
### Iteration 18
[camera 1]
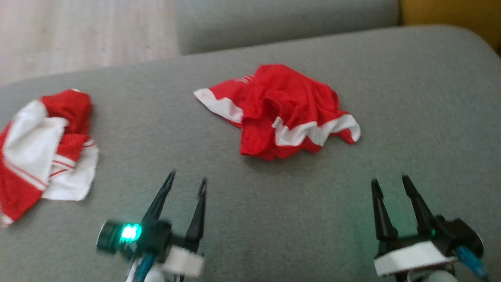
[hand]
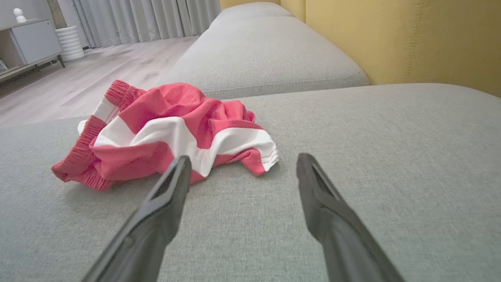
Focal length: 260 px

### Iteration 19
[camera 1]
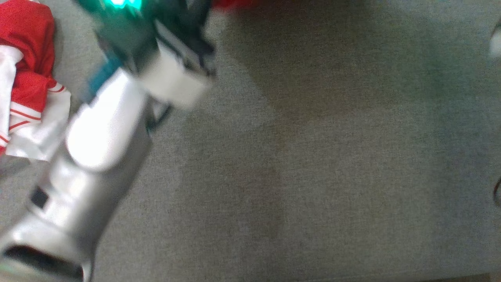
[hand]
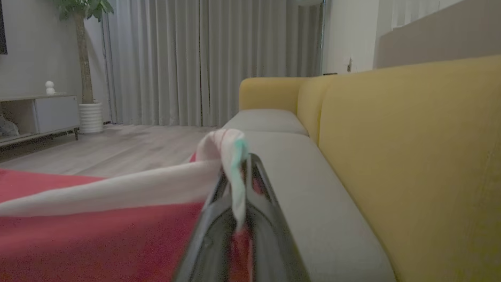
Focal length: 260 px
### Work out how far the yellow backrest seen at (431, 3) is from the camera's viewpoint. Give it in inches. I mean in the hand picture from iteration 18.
Close to 19.6 in.

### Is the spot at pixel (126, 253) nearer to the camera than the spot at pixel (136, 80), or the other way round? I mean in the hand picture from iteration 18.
The nearer one is the spot at pixel (126, 253).

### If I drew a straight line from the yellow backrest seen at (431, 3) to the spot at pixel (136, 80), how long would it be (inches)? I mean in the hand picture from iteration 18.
I'd say 76.4 in.

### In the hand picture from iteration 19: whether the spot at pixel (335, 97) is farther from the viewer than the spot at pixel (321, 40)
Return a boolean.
False

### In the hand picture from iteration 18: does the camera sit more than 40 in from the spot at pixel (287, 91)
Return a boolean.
False

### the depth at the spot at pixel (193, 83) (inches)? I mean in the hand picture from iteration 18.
Maybe 25.7 in.

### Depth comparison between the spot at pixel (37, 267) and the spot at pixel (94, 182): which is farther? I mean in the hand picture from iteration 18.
The spot at pixel (94, 182), by depth.

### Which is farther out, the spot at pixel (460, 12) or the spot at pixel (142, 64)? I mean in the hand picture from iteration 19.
I think the spot at pixel (142, 64).

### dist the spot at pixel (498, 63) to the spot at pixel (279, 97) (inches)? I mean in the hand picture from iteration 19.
Close to 89.3 in.

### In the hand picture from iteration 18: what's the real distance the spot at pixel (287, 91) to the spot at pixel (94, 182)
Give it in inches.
About 19.5 in, straight-line.

